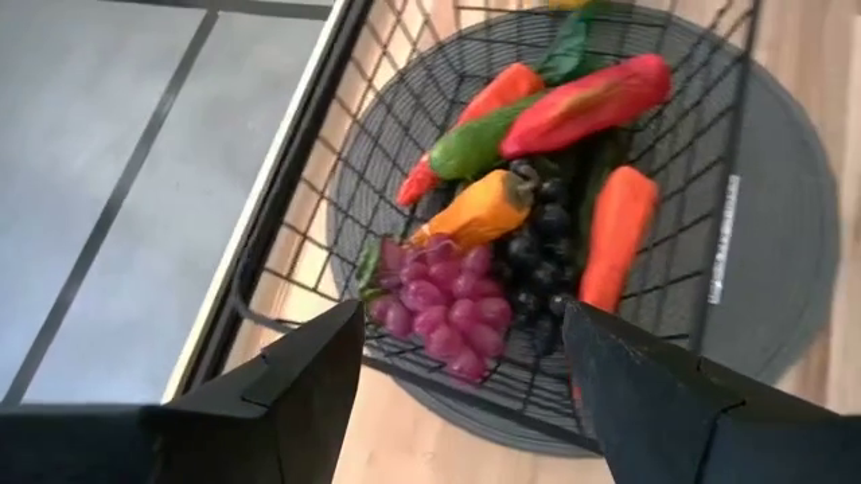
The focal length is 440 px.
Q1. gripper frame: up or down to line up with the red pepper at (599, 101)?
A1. It's up.

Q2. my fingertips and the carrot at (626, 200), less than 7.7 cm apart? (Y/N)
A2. N

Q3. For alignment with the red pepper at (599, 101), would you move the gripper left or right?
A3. It's right for the red pepper at (599, 101).

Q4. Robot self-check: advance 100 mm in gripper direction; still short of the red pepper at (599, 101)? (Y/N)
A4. Y

